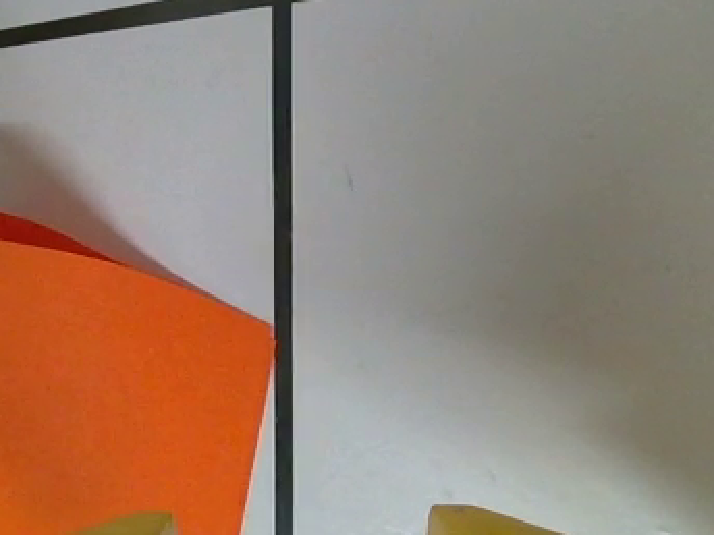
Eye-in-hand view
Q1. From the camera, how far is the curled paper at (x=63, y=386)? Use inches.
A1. 6 in

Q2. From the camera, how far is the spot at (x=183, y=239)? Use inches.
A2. 6 in

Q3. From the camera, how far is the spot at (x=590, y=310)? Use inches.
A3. 4 in

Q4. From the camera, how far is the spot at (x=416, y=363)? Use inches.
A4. 5 in

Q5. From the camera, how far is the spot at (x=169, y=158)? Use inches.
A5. 6 in

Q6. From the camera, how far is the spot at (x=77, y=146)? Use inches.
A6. 6 in

